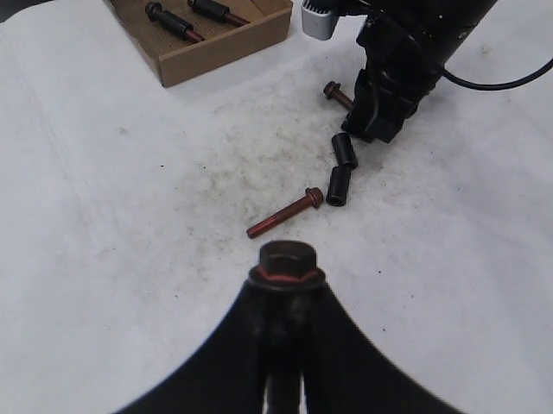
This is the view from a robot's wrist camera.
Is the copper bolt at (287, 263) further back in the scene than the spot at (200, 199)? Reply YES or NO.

NO

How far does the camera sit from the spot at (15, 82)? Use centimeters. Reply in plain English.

The spot at (15, 82) sits 41.7 centimeters from the camera.

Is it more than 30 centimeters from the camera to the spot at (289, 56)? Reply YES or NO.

YES

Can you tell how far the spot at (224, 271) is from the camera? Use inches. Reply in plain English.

Looking through the camera, the spot at (224, 271) is about 13.7 inches away.

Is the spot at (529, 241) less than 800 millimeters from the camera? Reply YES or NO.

YES

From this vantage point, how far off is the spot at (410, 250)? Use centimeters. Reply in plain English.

Seen from the camera, the spot at (410, 250) lies at a depth of 37.1 centimeters.

